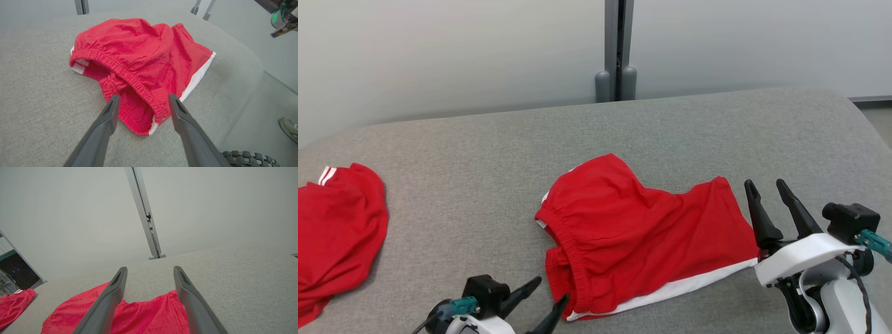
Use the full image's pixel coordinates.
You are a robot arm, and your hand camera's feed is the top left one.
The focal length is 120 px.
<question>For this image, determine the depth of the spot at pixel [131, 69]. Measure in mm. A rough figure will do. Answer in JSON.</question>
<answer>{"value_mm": 172}</answer>
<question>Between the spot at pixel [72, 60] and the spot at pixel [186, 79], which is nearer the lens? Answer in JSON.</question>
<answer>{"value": "spot at pixel [72, 60]"}</answer>
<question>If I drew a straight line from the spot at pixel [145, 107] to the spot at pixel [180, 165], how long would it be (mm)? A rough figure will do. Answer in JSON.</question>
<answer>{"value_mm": 96}</answer>
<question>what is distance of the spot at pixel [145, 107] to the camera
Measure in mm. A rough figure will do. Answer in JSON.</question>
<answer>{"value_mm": 180}</answer>
